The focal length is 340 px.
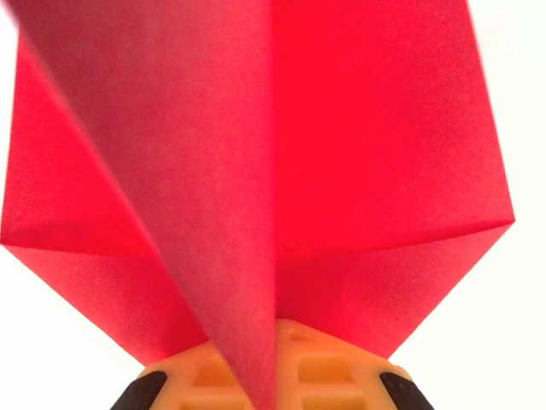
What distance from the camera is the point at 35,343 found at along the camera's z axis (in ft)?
0.460

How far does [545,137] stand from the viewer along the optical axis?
0.414 feet

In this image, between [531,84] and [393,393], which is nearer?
[393,393]

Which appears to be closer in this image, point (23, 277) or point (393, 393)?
point (393, 393)

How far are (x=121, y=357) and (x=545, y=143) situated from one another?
19.2 cm

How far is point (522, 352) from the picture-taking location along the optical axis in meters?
0.152

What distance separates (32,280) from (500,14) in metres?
0.199

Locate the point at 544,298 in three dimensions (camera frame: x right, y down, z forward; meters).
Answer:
(0.119, 0.039, 0.145)

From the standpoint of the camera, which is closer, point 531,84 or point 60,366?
point 531,84

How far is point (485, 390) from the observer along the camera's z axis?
0.157 meters

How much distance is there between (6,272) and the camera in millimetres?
131

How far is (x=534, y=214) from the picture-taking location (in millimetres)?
135

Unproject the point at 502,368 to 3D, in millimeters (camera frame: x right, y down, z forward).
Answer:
(106, 74, 154)

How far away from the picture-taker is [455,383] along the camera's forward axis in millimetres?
155

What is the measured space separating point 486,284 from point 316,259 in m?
0.103

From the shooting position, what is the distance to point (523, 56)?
0.388 ft

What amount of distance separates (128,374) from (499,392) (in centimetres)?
17.2
